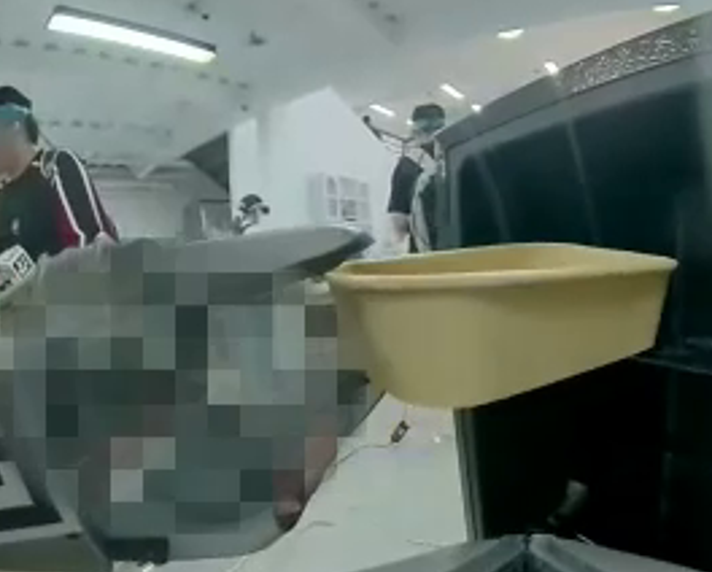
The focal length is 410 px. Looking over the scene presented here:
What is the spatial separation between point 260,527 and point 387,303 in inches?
3.54

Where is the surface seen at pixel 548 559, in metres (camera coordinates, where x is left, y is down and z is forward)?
(-0.039, 0.063, 0.074)

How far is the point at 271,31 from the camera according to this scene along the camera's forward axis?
2.89 m

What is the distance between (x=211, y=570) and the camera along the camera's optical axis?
126.7 cm

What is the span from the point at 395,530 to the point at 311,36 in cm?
312.4

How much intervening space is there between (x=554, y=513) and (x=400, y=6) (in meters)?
3.01

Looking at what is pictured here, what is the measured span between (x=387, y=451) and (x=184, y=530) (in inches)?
76.46

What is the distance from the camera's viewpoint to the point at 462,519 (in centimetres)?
128.1

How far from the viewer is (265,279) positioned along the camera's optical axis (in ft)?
0.56

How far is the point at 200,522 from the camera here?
12.6 centimetres

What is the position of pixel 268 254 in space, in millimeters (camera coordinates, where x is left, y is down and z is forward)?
(35, -12, 175)

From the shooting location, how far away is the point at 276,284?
170mm

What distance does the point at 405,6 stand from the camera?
253.4 cm

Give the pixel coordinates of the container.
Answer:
[500, 319]

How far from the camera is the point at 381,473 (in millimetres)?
1720
